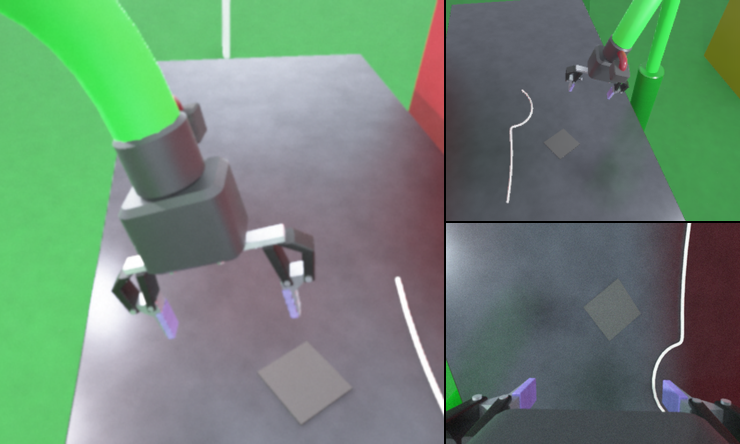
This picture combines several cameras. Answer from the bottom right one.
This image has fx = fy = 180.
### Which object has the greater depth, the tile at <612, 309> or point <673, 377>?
point <673, 377>

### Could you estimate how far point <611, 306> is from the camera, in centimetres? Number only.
27.5

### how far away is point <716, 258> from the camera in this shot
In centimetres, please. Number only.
31.6

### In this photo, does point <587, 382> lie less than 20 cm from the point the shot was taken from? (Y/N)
N.

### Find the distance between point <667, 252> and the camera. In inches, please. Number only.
11.3

